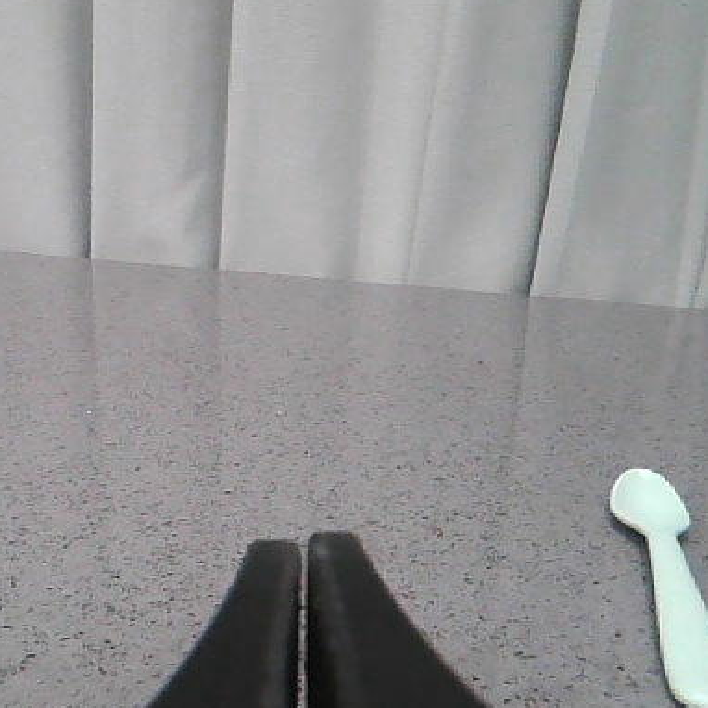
[request] To center the gripper on the spoon near (699,675), go left or right?
[reply] right
[request] how far away is the spoon near (699,675) from the camera in this shot
A rough figure will do. Spell it out.
[reply] thirty-one centimetres
[request] Is moving up or moving down in the wrist cam view what aims the gripper at the spoon near (699,675)?
[reply] down
